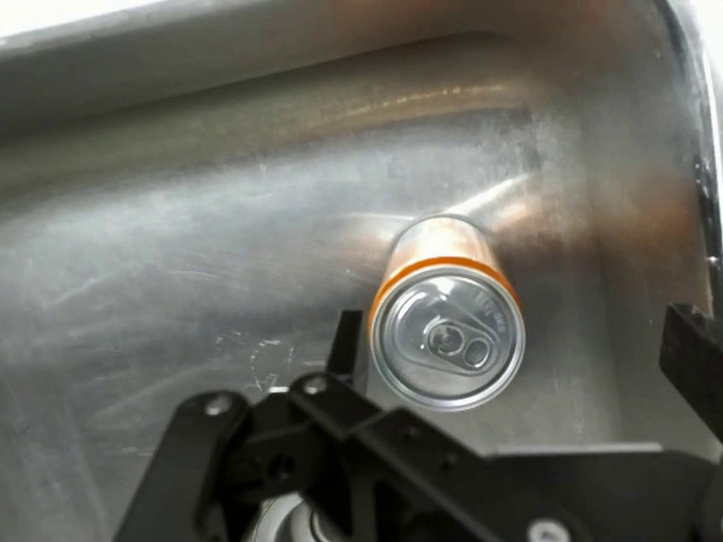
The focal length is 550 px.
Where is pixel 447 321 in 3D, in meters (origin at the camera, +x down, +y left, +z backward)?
(0.017, -0.029, -0.180)

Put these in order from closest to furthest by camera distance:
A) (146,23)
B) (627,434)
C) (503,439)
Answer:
(146,23), (627,434), (503,439)

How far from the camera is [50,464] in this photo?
314mm

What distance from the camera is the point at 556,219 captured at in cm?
26.0

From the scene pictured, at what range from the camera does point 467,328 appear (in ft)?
0.590

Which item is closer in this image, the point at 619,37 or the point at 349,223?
the point at 619,37

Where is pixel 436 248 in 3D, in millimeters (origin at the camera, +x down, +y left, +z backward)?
(-8, -27, -197)

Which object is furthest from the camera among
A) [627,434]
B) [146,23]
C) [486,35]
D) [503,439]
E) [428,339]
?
[503,439]

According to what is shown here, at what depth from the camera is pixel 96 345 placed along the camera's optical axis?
29.6 cm

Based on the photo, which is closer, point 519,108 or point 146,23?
point 146,23

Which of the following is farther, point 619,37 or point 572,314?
point 572,314

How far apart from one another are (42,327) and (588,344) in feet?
0.905

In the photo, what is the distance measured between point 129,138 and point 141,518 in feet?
0.721

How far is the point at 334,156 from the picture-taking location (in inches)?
10.42

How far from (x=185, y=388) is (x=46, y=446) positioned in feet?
0.276

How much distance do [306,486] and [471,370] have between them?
81 mm

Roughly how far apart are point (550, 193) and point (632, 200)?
0.051m

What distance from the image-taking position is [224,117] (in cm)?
26.3

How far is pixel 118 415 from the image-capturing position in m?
0.304

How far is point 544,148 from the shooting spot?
0.831 feet

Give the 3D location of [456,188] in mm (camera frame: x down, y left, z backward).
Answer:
(-40, -46, -263)

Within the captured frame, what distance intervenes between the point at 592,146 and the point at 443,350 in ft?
0.392

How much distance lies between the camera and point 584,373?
27.1 centimetres
